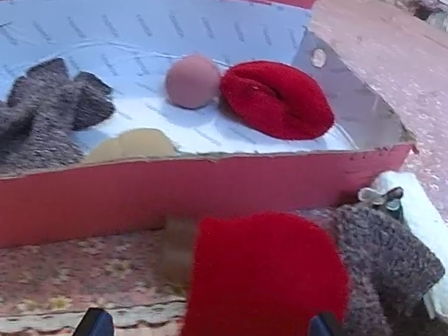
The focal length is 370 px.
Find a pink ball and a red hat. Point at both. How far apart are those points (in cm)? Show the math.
Pink ball: at (191, 81), depth ≈ 23.6 cm
Red hat: at (278, 99), depth ≈ 24.2 cm
Gap in the image plane ≈ 6.1 cm
Depth gap = 24.2 - 23.6 = 0.6 cm
Straight-line distance = √(gap in the image plane² + depth gap²) = √(6.1² + 0.6²) = 6.1 cm
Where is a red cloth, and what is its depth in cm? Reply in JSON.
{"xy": [260, 303], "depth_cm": 13.2}
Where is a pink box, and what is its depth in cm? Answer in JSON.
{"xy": [164, 201], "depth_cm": 16.9}
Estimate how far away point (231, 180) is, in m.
0.170
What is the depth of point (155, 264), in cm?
17.5
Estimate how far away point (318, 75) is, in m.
0.292
